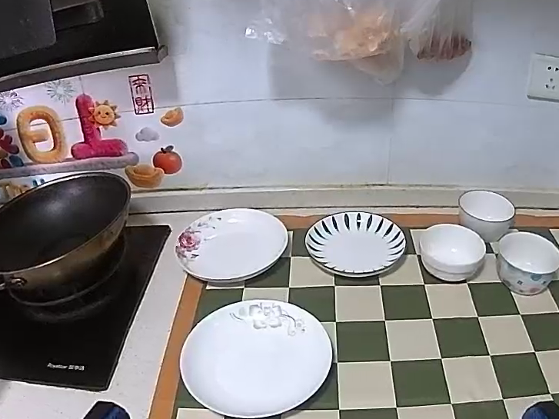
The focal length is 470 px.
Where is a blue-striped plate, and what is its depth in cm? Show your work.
Pixel: (357, 245)
Opposite edges: (305, 244), (405, 244)
Size in the image = 405 - 305 = 100 px
Actual size ≈ 18.0 cm
Distance from the camera = focal length · actual size / size in the image = 470 · 18.0 / 100 = 84.6 cm
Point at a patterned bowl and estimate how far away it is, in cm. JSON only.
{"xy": [527, 262], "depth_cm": 76.8}
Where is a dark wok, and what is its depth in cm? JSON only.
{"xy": [53, 238], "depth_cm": 79.3}
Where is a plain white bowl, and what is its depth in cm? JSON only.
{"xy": [489, 214], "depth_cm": 84.4}
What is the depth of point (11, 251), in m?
0.730
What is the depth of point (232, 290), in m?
0.780
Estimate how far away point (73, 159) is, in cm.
89.8
